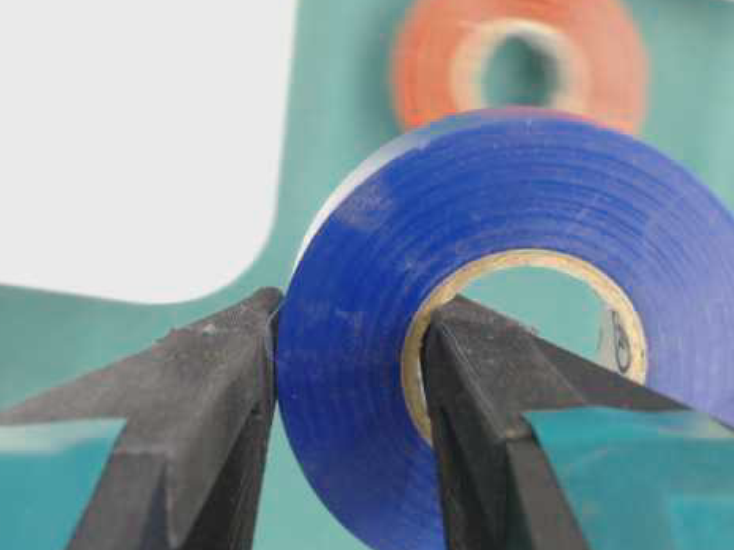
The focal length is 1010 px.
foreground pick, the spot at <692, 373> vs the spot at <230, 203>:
The spot at <692, 373>.
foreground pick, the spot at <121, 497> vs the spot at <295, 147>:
The spot at <121, 497>.
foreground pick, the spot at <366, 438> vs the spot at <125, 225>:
The spot at <366, 438>.
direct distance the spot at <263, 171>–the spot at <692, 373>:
18.4 centimeters.
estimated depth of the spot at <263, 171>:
29.0 centimeters.
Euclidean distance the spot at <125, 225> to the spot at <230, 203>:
4.2 centimeters.
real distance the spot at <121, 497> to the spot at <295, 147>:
27.0 centimeters.
